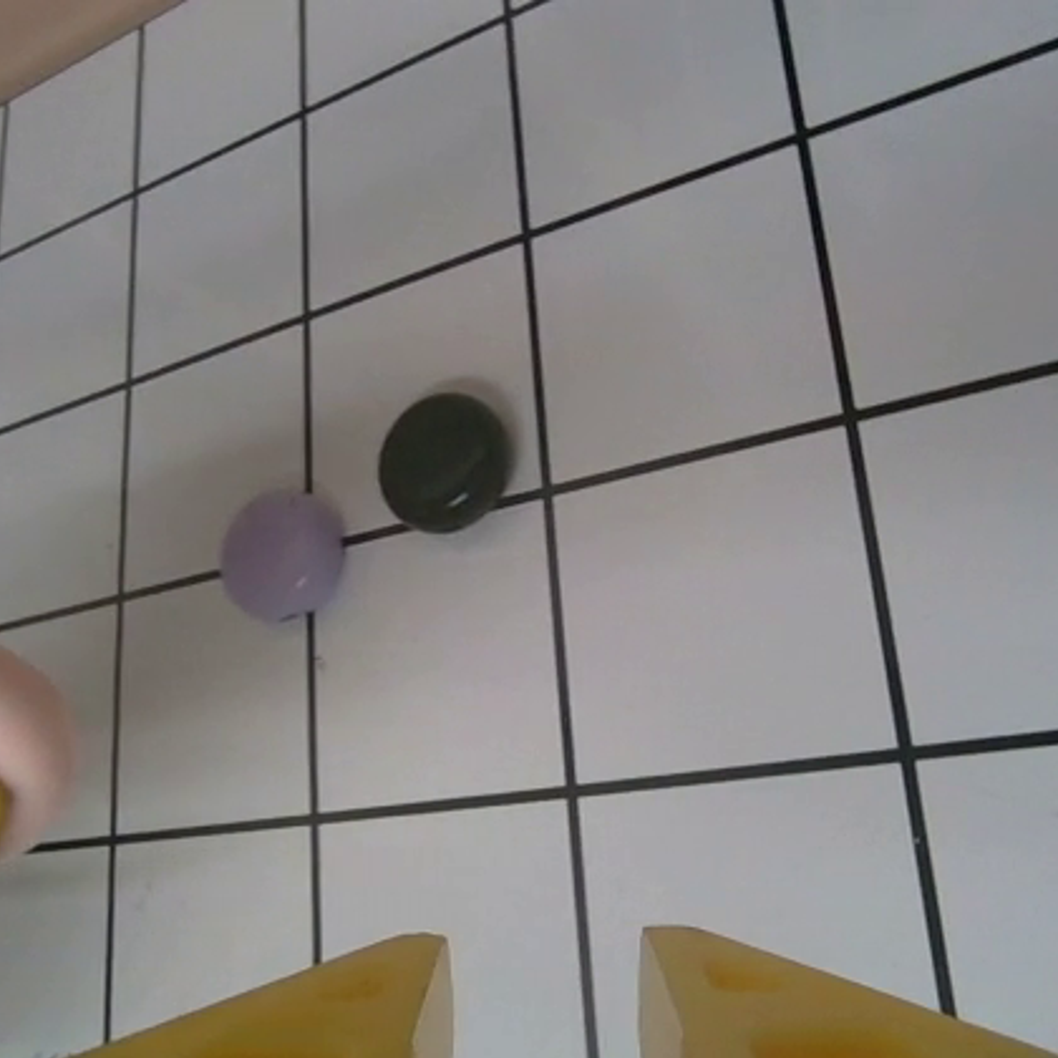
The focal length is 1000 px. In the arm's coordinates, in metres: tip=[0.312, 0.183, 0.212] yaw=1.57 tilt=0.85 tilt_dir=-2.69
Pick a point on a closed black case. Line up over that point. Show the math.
Closed black case: at (444, 459)
Where the gripper would land: (881, 923)
Gap right in the image ≈ -0.120 m
Gap up in the image ≈ 0.151 m
Image right, in the arm's axes = (cos(yaw), sin(yaw)) = (cos(1.57), sin(1.57)) = (0.001, 1.000)
Image up, in the arm's axes = (-sin(yaw), cos(yaw)) = (-1.000, 0.001)
Move = gap right × image right + gap up × image up = -0.120 × (0.001, 1.000) + 0.151 × (-1.000, 0.001) = (-0.151, -0.120) m
Target = tip + move = (0.312, 0.183) + (-0.151, -0.120) = (0.161, 0.063) m
Length of the move = √((-0.151)² + (-0.120)²) = 0.193 m
Lined up before moving (within 0.02 m)? 0.193 ≥ 0.02, so no
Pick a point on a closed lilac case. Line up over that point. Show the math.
Closed lilac case: at (285, 557)
Where the gripper would land: (881, 923)
Gap right in the image ≈ -0.187 m
Gap up in the image ≈ 0.128 m
Image right, in the arm's axes = (cos(yaw), sin(yaw)) = (cos(1.57), sin(1.57)) = (0.001, 1.000)
Image up, in the arm's axes = (-sin(yaw), cos(yaw)) = (-1.000, 0.001)
Move = gap right × image right + gap up × image up = -0.187 × (0.001, 1.000) + 0.128 × (-1.000, 0.001) = (-0.128, -0.187) m
Target = tip + move = (0.312, 0.183) + (-0.128, -0.187) = (0.184, -0.004) m
Length of the move = √((-0.128)² + (-0.187)²) = 0.227 m
Lined up before moving (within 0.02 m)? 0.227 ≥ 0.02, so no
